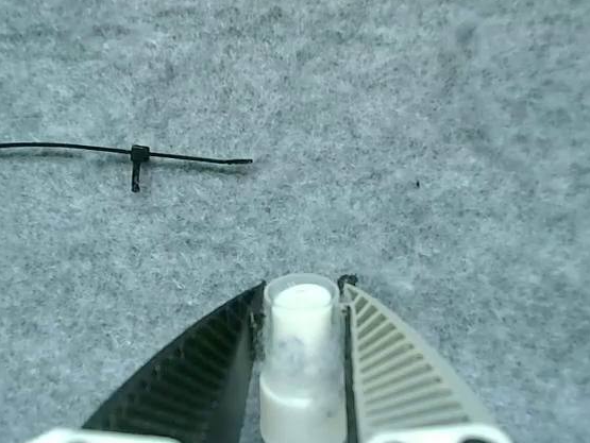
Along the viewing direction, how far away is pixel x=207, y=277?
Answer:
I'd estimate 15 cm.
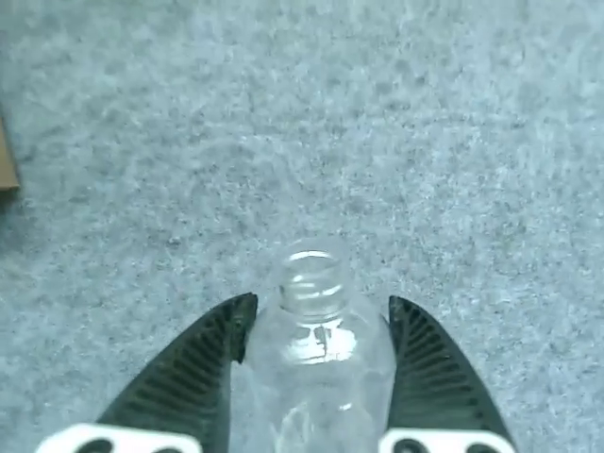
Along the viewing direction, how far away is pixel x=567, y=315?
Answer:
I'd estimate 20 cm.
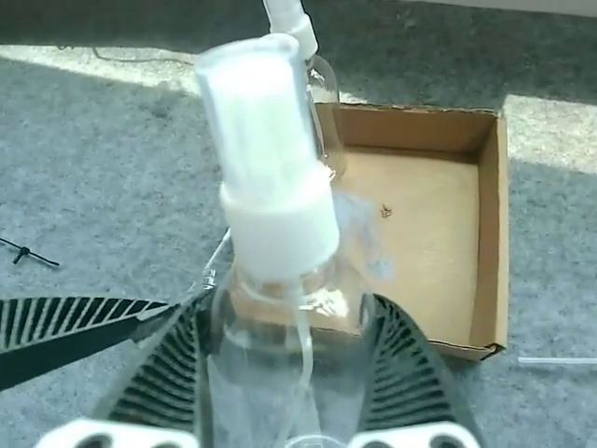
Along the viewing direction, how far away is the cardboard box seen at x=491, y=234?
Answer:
I'd estimate 25 cm.
